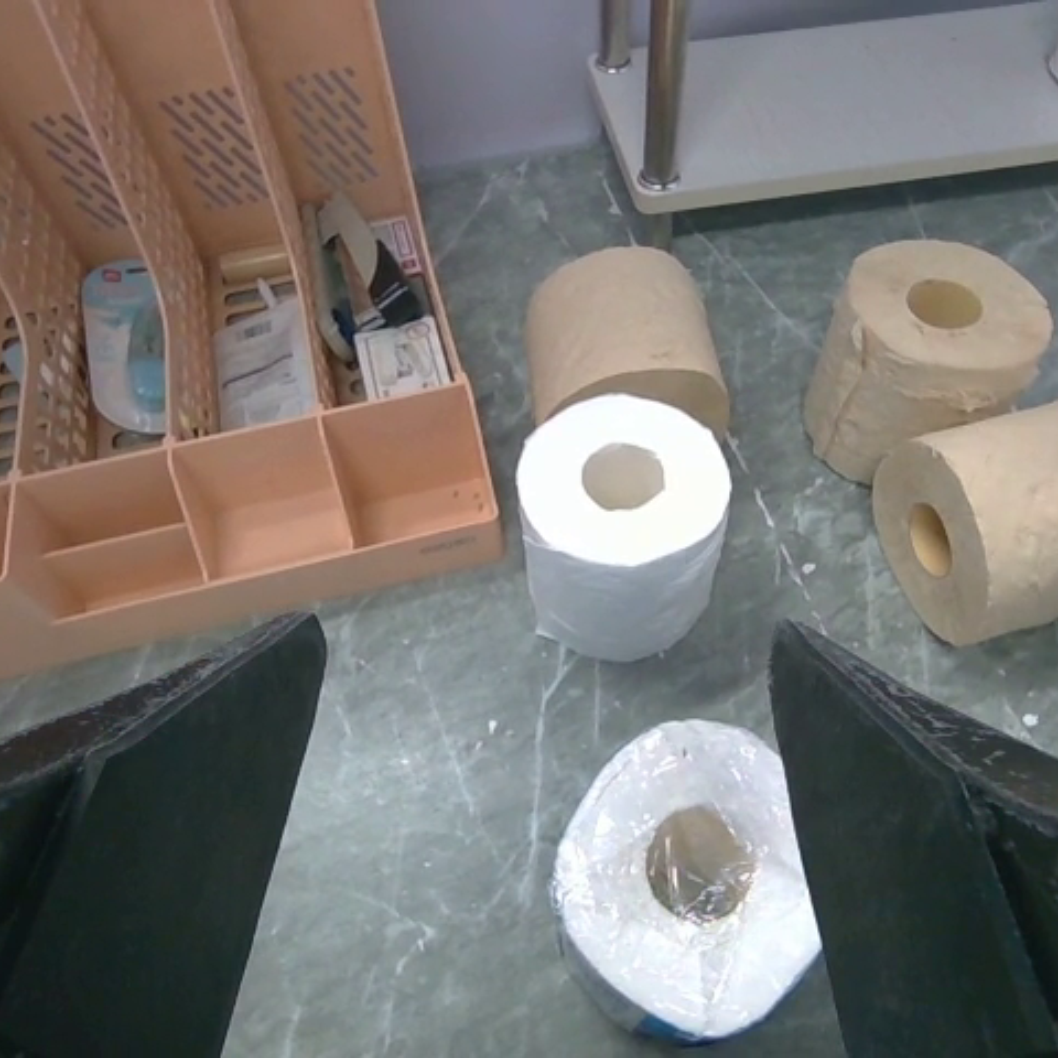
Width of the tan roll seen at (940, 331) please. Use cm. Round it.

around 11 cm

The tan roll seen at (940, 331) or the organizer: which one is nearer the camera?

the tan roll

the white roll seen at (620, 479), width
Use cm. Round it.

around 10 cm

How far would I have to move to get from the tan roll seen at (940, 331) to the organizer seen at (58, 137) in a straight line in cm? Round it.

around 56 cm

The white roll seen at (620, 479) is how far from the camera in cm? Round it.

around 44 cm

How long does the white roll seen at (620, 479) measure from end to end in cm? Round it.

around 14 cm

